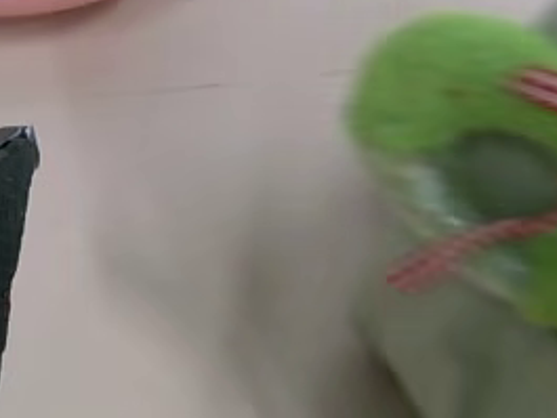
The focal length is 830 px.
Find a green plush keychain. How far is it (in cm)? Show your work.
Pixel: (473, 118)
Endpoints: (492, 17), (506, 294)
Span in the image = √((506 − 492)² + (294 − 17)²) = 277 px
Real span ≈ 5.9 cm
Depth = focal length × real span ÷ span in the image = 830 × 5.9 ÷ 277 = 17.7 cm
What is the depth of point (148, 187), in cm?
28.9
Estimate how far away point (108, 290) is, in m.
0.254
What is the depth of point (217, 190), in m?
0.296
